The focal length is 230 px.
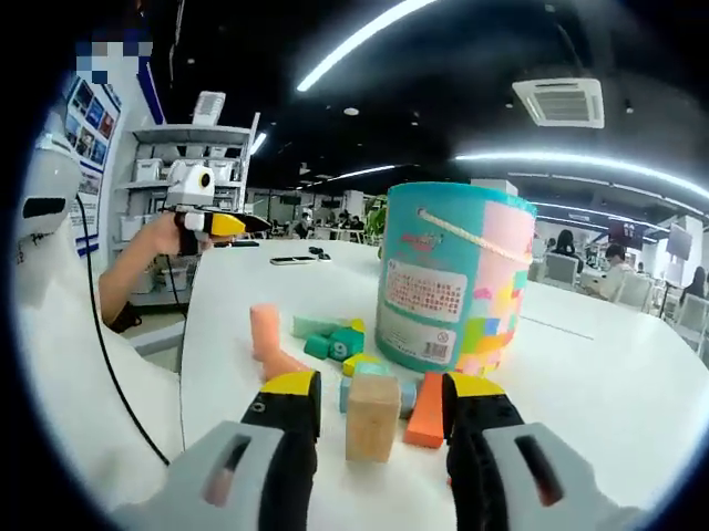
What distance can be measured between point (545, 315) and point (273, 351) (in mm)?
575

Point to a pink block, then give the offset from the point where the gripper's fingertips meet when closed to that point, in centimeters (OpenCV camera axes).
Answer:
[266,332], offset (-12.1, 0.8, 8.6)

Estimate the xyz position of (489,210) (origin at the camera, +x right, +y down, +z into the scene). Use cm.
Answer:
(10.7, -5.5, 19.2)

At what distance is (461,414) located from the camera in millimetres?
68

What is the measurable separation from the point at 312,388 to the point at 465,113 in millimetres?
3589

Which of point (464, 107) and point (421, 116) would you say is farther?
point (421, 116)

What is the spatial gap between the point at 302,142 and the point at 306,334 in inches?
199.55

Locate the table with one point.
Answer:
(620, 365)

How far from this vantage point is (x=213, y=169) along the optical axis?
1792 mm

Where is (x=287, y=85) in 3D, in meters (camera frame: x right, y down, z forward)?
(-1.163, -2.494, 2.239)

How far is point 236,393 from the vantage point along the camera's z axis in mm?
162

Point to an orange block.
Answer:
(425, 410)

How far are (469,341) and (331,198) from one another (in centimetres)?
656.1

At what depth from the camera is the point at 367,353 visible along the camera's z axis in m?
0.274

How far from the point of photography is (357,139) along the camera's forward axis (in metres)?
4.119

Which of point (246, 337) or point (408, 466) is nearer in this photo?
point (408, 466)

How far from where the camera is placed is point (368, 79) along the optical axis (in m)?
2.145

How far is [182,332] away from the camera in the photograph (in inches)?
13.01

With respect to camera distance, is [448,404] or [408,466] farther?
[408,466]

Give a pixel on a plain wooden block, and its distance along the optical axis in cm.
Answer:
[371,417], 10.2 cm

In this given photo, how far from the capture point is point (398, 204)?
24.8cm
